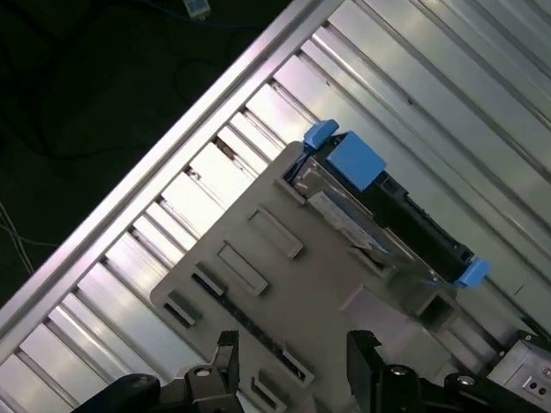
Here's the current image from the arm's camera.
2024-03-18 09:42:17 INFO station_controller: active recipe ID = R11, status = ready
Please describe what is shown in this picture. The picture shows a grey slotted plate carrying a black part with blue ends, resting on a grooved metal surface, with black gripper fingers visible at the bottom edge.
The spot at pixel [122, 244] closer than 27 centimetres to the lens? Write 1 for yes and 0 for no. 0
Who's closer to the camera, the spot at pixel [26, 221] or the grey fixture at pixel [283, 287]? The grey fixture at pixel [283, 287]
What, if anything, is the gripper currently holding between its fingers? Nothing
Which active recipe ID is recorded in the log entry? R11
the depth at the spot at pixel [83, 30]? (Unit: centimetres) Don't use digits. One hundred eighteen centimetres
